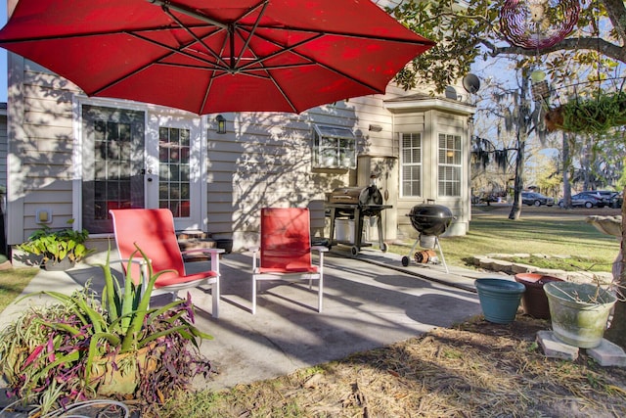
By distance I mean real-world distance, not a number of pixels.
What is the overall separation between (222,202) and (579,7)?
5.52m

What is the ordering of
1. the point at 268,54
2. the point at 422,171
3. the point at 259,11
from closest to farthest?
1. the point at 259,11
2. the point at 268,54
3. the point at 422,171

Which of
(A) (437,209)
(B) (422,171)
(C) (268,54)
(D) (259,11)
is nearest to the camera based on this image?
(D) (259,11)

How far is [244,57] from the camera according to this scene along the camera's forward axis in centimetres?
318

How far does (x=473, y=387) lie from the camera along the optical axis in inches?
84.4

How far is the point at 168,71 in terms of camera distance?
315 centimetres

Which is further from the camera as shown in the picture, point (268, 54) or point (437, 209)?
point (437, 209)

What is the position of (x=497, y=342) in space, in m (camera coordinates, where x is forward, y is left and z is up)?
(2.78, -1.39, -1.00)

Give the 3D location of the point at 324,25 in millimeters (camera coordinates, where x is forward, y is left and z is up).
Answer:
(2139, -65, 1061)

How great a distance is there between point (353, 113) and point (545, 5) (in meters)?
5.52

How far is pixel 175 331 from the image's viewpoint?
193 cm

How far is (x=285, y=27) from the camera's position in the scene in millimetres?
2318

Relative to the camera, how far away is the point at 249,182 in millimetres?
7035

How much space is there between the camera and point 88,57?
2.59 metres

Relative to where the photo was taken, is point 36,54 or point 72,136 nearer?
point 36,54

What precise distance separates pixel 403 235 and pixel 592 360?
21.7 feet

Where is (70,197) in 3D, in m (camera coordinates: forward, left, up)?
(5.37, 3.53, 0.17)

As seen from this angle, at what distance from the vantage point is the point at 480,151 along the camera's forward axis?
1744cm

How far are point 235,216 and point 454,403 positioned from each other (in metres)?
5.42

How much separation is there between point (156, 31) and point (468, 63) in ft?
10.8

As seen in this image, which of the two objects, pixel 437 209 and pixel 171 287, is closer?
pixel 171 287

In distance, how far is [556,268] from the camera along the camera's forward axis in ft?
17.4

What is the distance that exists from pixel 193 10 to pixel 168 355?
6.13 feet
